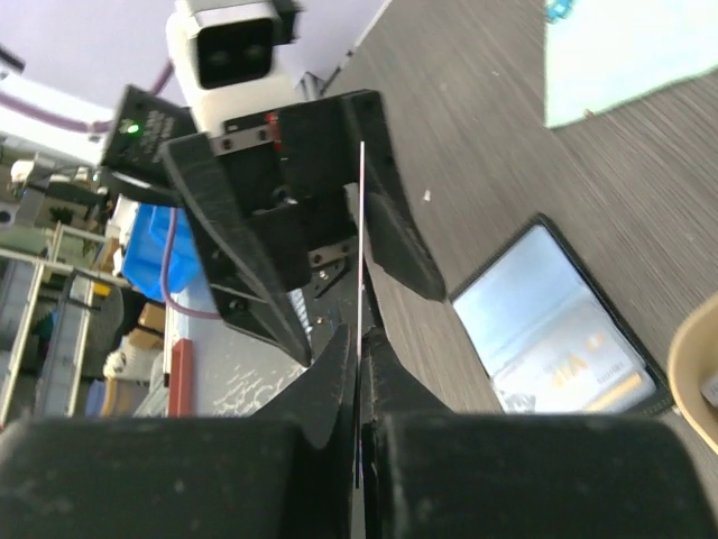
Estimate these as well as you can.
- z offset the spot at (x=187, y=305) from the spot at (x=707, y=310): 72.4 cm
- nearer item, the spot at (x=598, y=71) vs the spot at (x=703, y=268): the spot at (x=703, y=268)
- the spot at (x=703, y=268) → the spot at (x=598, y=71) length: 17.2 cm
- the spot at (x=672, y=151) range from camera: 29.9 cm
- range delta the spot at (x=426, y=200) minus the spot at (x=715, y=167): 19.8 cm
- distance from the spot at (x=426, y=200) to the spot at (x=187, y=305): 63.5 cm
